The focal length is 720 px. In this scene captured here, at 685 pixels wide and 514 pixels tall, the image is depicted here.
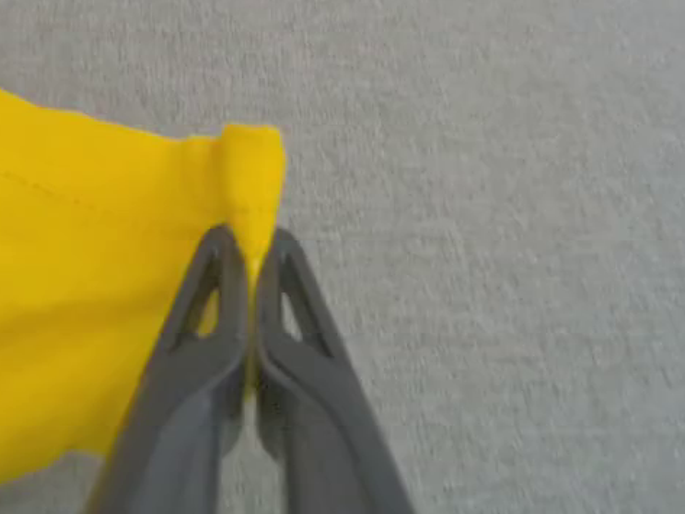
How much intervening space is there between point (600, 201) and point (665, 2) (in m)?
0.11

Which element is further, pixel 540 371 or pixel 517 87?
pixel 517 87

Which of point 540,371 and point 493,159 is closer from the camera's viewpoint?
point 540,371

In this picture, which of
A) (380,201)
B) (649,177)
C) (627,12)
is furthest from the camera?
(627,12)

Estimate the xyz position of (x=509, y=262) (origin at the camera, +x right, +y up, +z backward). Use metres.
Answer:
(0.040, -0.001, -0.184)

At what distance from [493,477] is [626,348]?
0.05m

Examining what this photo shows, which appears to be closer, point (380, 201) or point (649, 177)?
point (380, 201)

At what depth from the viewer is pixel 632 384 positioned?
17.9 cm

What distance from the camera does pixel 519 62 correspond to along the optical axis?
224 millimetres

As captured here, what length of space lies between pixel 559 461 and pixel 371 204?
2.68 inches

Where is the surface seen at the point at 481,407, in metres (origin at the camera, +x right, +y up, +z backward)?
(0.029, -0.031, -0.163)

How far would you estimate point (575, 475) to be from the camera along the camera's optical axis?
0.16 m

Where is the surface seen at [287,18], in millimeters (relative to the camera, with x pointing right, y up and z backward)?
(-15, 69, -202)

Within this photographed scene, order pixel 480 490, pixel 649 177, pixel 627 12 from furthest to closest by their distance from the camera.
1. pixel 627 12
2. pixel 649 177
3. pixel 480 490

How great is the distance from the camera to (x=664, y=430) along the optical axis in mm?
175

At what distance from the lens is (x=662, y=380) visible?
0.18 metres

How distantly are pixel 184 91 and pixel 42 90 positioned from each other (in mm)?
36

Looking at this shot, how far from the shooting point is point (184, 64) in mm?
182

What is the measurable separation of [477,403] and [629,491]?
1.39 inches

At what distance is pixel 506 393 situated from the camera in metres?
0.17

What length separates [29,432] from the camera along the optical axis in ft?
0.43

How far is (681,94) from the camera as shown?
0.24m
